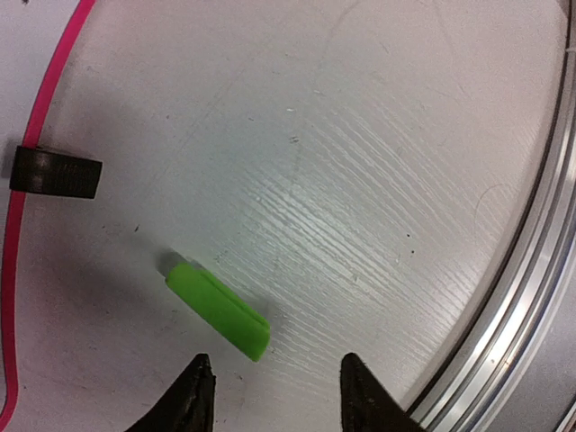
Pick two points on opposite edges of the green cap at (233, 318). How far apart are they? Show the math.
Physical size ~ 4.5 cm
Endpoints: (173, 267), (267, 347)
Apparent size = sqrt((267 - 173)**2 + (347 - 267)**2) = 123 px
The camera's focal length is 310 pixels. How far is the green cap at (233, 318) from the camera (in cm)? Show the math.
Depth = focal length * physical size / apparent size = 310 * 4.5 / 123 = 11.3 cm
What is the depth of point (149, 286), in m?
0.111
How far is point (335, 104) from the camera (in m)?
0.125
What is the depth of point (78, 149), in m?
0.101
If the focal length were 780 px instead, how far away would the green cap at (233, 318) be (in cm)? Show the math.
Depth = focal length * physical size / apparent size = 780 * 4.5 / 123 = 28.5 cm
